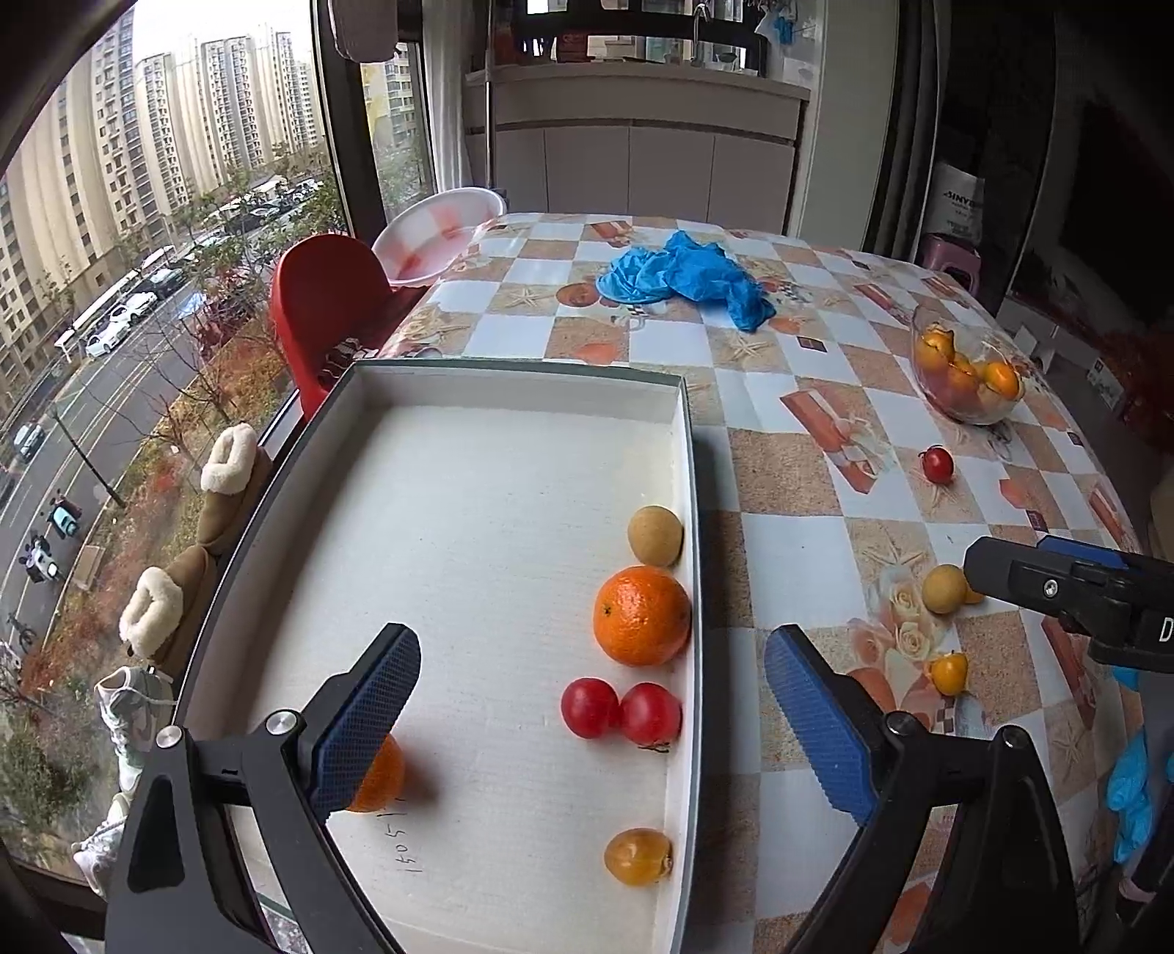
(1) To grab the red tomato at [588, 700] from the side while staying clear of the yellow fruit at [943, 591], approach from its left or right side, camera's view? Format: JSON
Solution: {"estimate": "left"}
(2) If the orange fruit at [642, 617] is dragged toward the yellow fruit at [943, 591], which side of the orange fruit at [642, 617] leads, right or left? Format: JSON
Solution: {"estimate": "right"}
